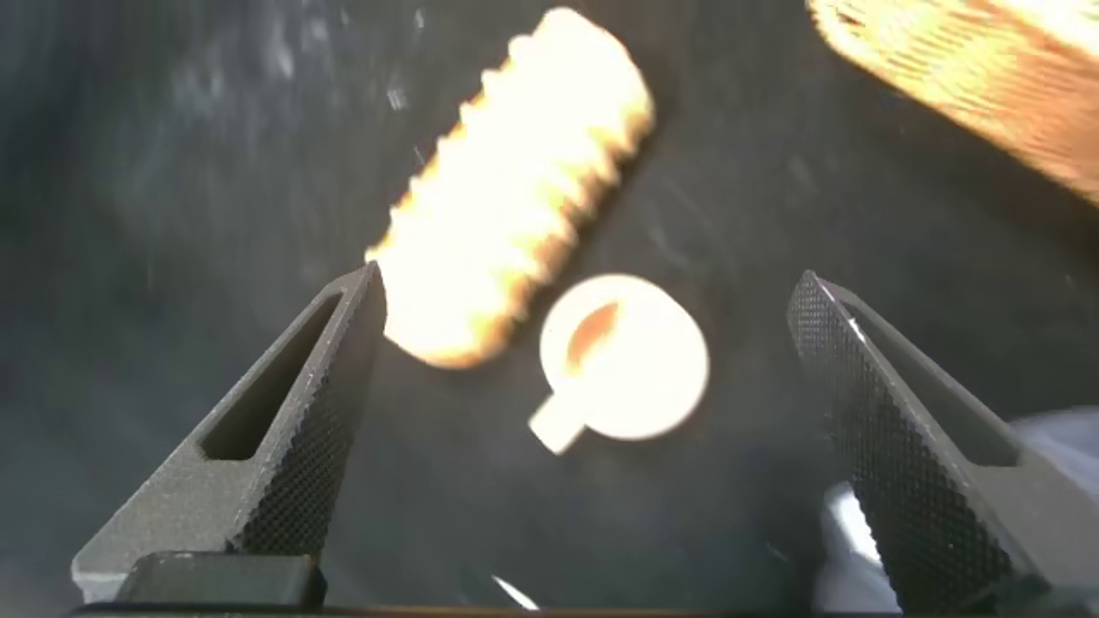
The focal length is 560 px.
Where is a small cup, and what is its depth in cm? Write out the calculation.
Pixel: (622, 359)
Edges: (600, 277), (627, 440)
Apparent size = √((627 - 600)² + (440 - 277)²) = 165 px
True size ≈ 6.1 cm
Depth = focal length × true size / apparent size = 560 × 6.1 / 165 = 20.7 cm
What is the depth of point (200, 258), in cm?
27.1
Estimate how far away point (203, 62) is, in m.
0.266
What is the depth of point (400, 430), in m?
0.259
